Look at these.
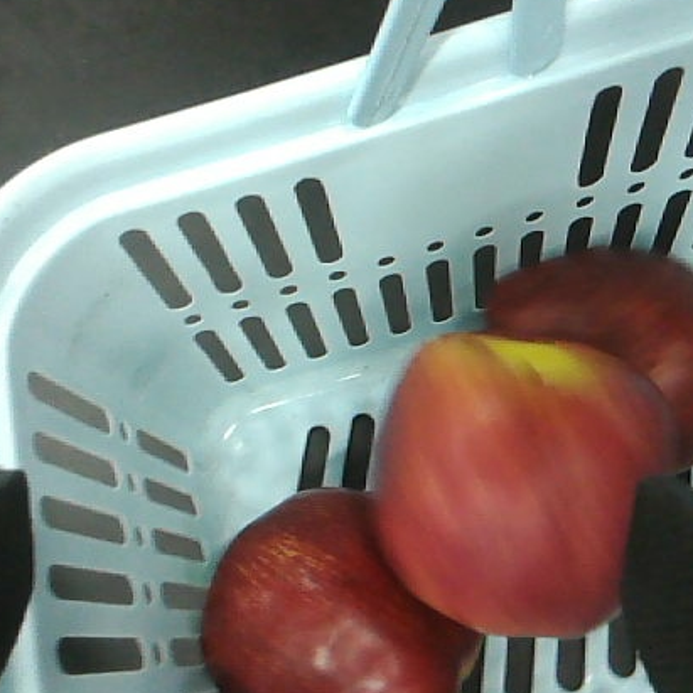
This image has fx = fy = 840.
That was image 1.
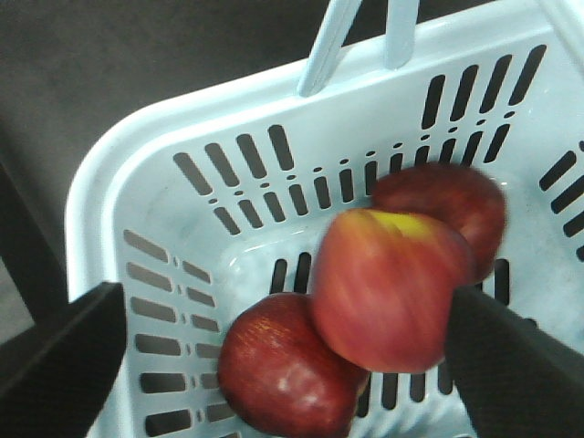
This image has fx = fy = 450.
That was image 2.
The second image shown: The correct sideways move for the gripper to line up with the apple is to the right.
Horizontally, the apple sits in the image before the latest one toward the right.
